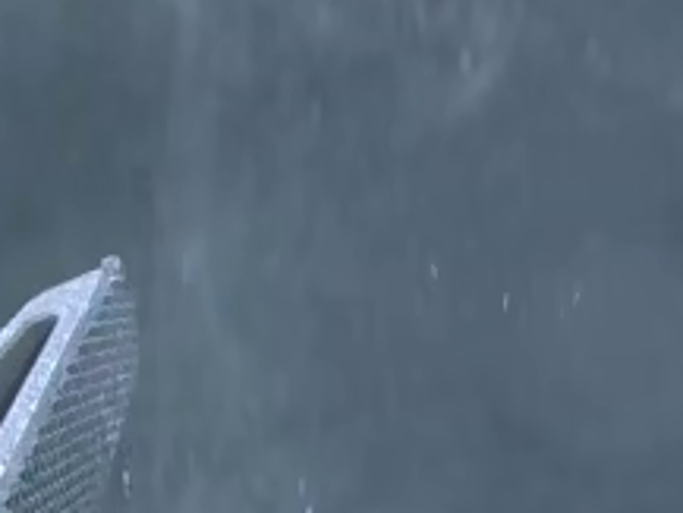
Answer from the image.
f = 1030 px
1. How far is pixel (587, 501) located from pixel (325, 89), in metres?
0.170m.
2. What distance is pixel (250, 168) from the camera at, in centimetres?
36.7cm.
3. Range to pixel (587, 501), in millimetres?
325mm.
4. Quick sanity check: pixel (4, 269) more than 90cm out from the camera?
Nope.
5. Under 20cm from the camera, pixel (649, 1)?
Nope.
